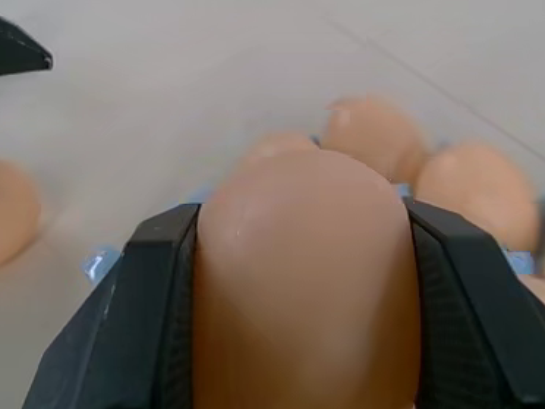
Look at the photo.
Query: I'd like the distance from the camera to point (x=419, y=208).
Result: 9.3 cm
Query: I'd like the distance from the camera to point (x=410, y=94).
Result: 33.3 cm
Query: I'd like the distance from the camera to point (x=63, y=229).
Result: 24.5 cm
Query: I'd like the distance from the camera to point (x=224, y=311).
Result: 7.9 cm
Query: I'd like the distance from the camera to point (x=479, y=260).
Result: 7.4 cm
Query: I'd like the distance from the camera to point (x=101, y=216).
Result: 25.1 cm
